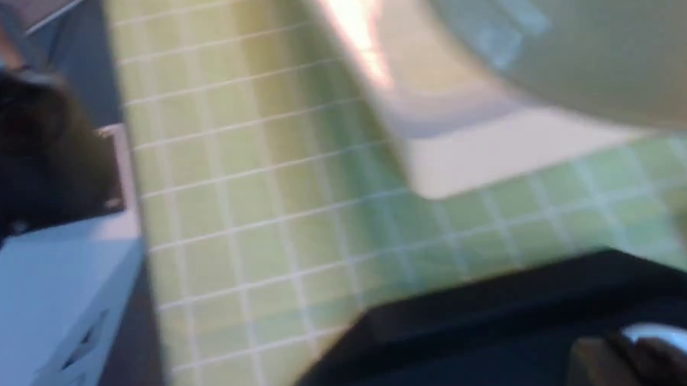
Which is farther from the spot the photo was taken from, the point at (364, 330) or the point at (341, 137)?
Farther: the point at (341, 137)

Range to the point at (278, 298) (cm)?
It's roughly 49.2 centimeters from the lens.

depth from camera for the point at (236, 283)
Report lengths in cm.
It's 50.0 centimeters away.

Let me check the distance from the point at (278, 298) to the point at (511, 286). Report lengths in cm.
About 16.3 centimeters.

